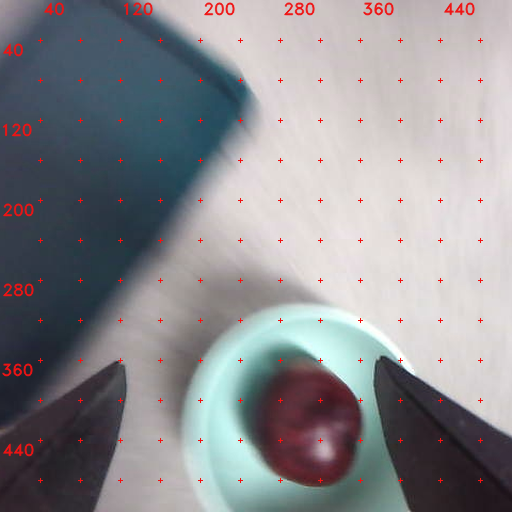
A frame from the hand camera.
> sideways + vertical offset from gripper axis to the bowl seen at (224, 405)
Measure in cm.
left: 1.7; down: 11.1
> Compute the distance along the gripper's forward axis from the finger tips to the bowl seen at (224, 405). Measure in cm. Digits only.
13.2
